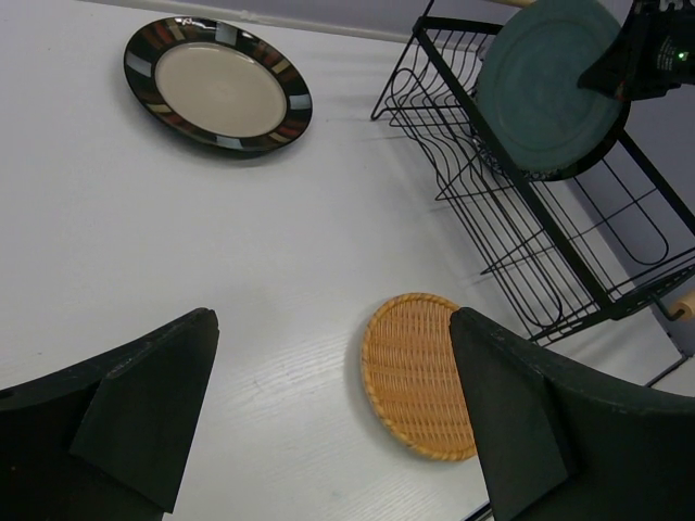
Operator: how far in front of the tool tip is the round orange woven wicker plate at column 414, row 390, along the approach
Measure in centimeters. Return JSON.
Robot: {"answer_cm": 9.5}
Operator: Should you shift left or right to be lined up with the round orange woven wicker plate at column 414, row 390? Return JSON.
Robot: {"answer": "right"}
